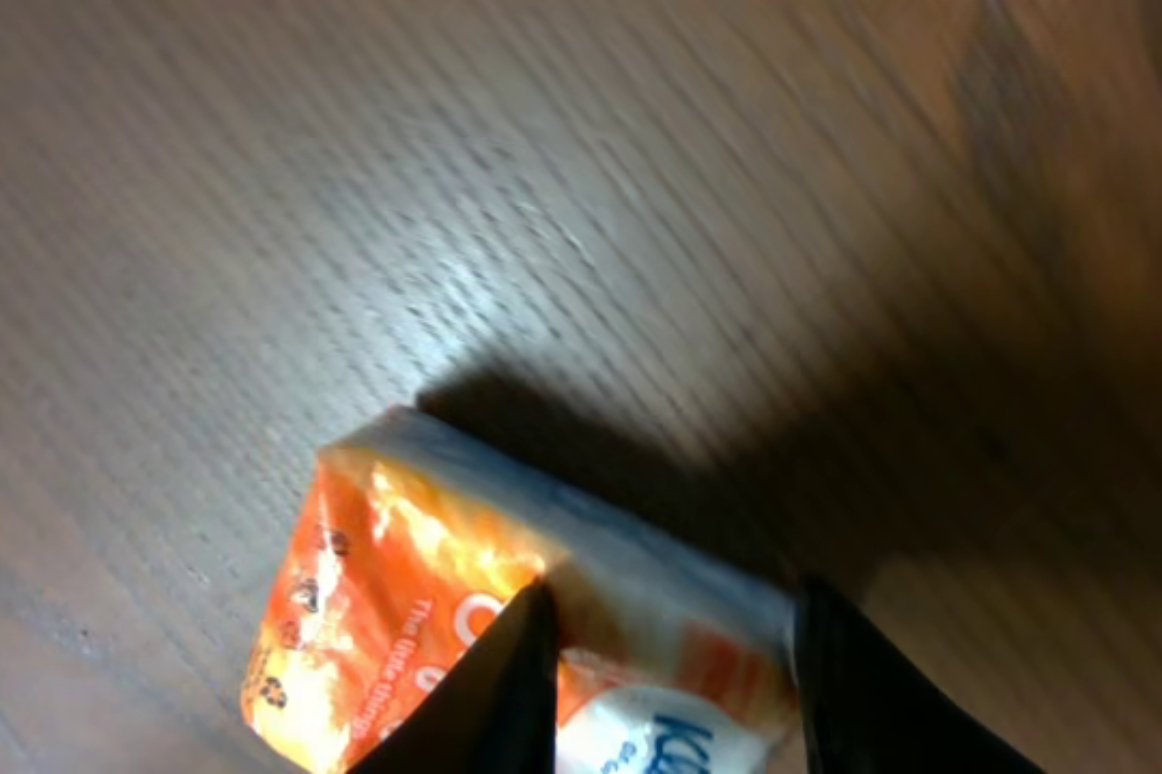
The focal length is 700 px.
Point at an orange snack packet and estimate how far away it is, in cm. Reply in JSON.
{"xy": [435, 527], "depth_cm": 9.8}
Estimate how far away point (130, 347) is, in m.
0.127
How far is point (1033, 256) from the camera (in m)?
0.091
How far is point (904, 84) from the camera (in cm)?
8.7
